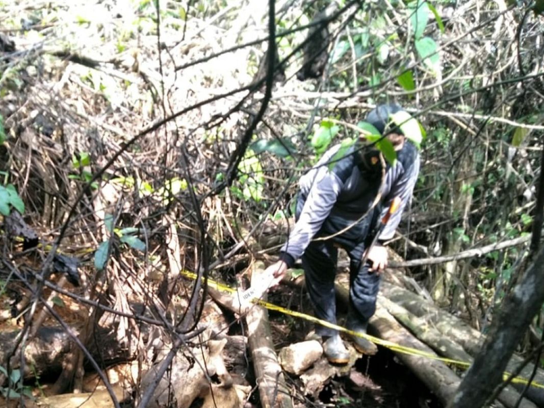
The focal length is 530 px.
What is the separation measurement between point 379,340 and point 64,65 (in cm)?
299

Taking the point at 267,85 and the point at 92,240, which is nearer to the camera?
the point at 267,85

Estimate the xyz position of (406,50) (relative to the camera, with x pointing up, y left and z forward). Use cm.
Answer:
(74, -65, 257)

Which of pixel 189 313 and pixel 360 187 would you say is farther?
pixel 360 187

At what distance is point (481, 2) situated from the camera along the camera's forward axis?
13.6 feet

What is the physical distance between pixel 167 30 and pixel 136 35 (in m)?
0.53

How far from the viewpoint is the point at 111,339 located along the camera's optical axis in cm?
369

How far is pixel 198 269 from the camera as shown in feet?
7.45

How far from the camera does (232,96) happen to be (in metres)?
3.73

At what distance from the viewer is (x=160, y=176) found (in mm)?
3536

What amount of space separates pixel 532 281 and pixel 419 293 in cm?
373

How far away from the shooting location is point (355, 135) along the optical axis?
11.1ft

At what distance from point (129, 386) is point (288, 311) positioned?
1243 millimetres

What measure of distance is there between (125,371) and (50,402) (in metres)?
0.60

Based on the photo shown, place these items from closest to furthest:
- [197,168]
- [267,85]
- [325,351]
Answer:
[267,85], [197,168], [325,351]

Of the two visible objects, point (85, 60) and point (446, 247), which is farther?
point (446, 247)

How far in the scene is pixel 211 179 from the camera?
3.44 m

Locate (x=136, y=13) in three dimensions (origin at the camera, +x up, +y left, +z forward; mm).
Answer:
(1513, 1075, 4186)

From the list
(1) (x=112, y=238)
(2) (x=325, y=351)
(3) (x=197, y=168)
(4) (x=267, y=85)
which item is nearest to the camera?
(4) (x=267, y=85)

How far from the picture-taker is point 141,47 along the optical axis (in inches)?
149

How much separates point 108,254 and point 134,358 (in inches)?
61.2

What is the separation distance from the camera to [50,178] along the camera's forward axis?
12.0 feet

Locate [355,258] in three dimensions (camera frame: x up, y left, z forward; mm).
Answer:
(-407, -622, 3992)
